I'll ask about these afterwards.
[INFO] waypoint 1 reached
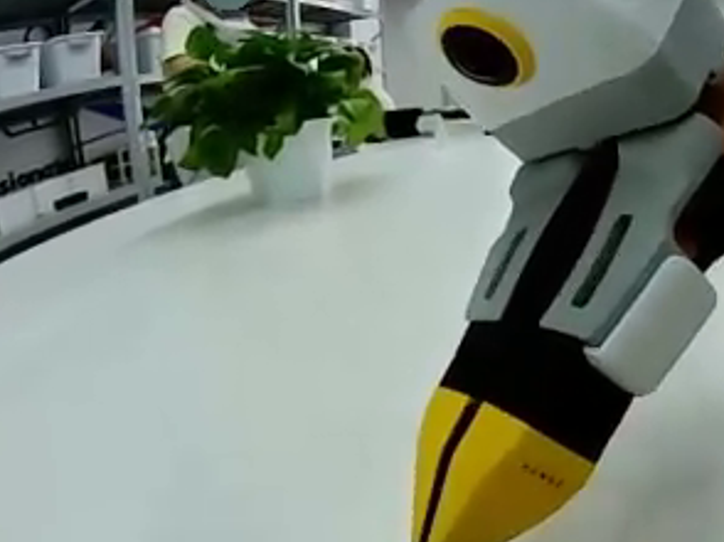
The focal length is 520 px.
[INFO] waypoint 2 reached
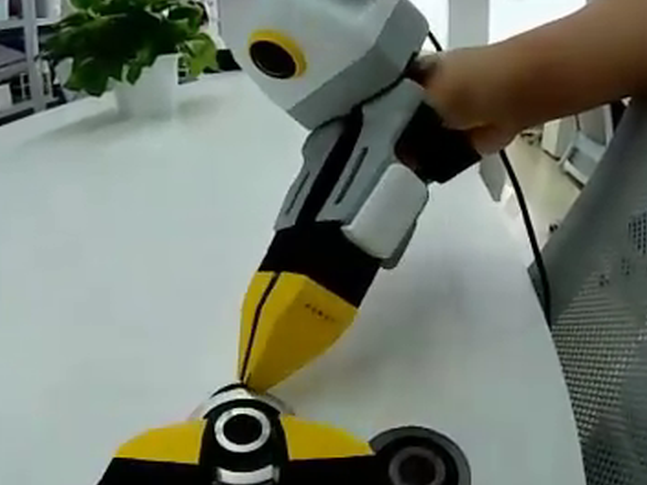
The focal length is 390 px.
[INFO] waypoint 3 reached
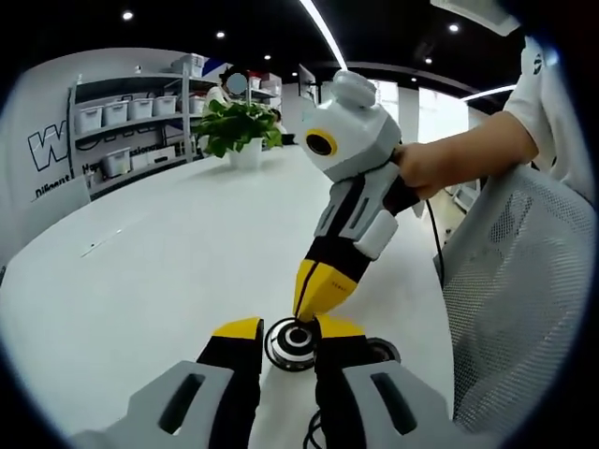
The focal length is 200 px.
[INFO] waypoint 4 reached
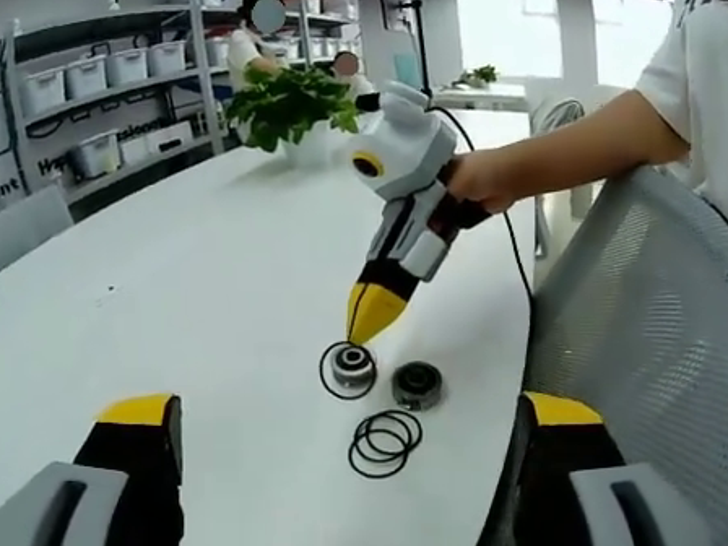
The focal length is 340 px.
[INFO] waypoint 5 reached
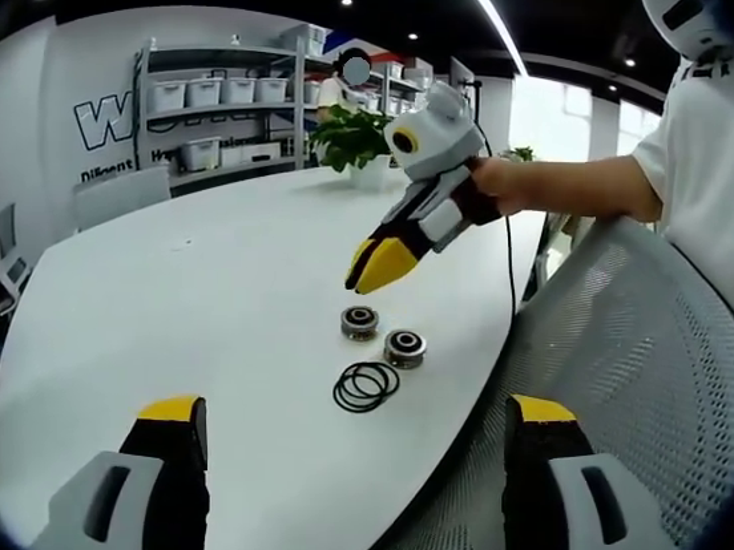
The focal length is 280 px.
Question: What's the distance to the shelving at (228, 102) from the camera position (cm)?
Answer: Approximately 174.2 centimetres.

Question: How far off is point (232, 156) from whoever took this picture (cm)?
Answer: About 218.9 centimetres.

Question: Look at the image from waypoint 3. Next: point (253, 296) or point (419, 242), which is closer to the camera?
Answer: It looks like point (253, 296) is nearer.

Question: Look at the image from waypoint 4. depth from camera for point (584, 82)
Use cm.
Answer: Depth: 401.7 centimetres.

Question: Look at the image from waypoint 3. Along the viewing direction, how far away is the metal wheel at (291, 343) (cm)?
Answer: Somewhere near 12.7 centimetres.

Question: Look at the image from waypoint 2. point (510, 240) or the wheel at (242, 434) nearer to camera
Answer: Closer: the wheel at (242, 434)

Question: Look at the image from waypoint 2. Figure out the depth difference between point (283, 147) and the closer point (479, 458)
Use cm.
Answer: Around 35.8 centimetres deeper.

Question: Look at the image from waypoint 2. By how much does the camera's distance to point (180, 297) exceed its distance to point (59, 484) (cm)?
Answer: It's 11.0 centimetres deeper.

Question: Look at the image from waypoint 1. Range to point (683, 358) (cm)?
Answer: Roughly 25.0 centimetres.

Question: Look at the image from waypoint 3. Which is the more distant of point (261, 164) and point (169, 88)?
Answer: Point (169, 88) is more distant.

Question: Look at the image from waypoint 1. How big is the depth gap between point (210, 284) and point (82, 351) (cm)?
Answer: Something like 10.0 centimetres.

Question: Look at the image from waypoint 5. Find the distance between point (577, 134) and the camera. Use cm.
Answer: Point (577, 134) sits about 373.4 centimetres away.

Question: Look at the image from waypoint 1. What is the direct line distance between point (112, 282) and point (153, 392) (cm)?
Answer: It comes to 31.0 centimetres.

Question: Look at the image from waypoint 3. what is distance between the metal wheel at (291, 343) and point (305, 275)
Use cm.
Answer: Around 5.4 centimetres.

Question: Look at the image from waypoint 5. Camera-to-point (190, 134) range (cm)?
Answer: It's 202.6 centimetres away.

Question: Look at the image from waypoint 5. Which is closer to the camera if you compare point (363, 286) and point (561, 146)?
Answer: Going with point (363, 286).

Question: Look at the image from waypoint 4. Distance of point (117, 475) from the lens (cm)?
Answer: It's roughly 5.5 centimetres from the lens.

